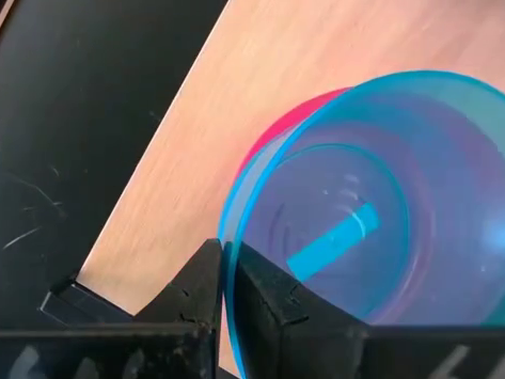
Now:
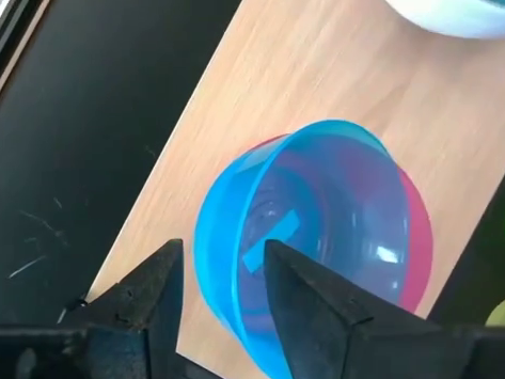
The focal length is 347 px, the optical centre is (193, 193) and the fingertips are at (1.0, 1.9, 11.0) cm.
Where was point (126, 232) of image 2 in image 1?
[122, 205]
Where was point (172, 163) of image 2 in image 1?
[177, 127]
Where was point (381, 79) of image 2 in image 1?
[438, 28]
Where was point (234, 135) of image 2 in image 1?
[252, 95]
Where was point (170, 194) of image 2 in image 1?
[173, 164]
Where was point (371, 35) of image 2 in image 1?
out of view
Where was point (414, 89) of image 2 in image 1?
[483, 37]
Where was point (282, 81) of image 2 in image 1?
[313, 29]
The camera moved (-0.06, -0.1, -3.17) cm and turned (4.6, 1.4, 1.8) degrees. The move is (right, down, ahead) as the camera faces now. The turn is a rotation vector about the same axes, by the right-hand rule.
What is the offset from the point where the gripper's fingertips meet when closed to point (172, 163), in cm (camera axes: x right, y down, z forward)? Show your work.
Same point in image 1: (177, 127)
Lens distortion: small
Without the rotation = (177, 127) rotated by (-4.6, -1.4, -1.8) degrees = (167, 156)
Parallax in y = 156 - 163 = -7 px, too small to triangulate
Depth ≈ 22.1 cm
Right of the camera = (x - centre x) * depth / focal length = (172 - 193) * 22.1 / 347 = -1.3 cm
Down from the camera = (y - centre y) * depth / focal length = (163 - 193) * 22.1 / 347 = -1.9 cm
Offset = (right, down, depth) - fingertips = (-1.3, -1.9, 22.1) - (1.0, 1.9, 11.0) = (-2.3, -3.8, 11.1) cm
Is that point where the fingertips would close? no
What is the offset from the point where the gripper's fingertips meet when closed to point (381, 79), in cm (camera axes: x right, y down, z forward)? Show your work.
Same point in image 1: (438, 28)
Lens distortion: small
Without the rotation = (438, 28) rotated by (-4.6, -1.4, -1.8) degrees = (413, 56)
Parallax in x = 413 - 381 = 32 px
Pixels from centre = 413 - 193 = 220 px
Depth = (focal length * move right - pixels from centre * move ahead) / parallax = (347 * (-0.06) - 220 * (-3.17)) / 32 = (-20.82 - (-697.4)) / 32 = 676.58 / 32 = 21.1 cm
Right of the camera ≈ 11.6 cm
Down from the camera ≈ -7.0 cm
Offset = (right, down, depth) - fingertips = (11.6, -7.0, 21.1) - (1.0, 1.9, 11.0) = (10.6, -8.9, 10.1) cm
Is that point where the fingertips would close? no
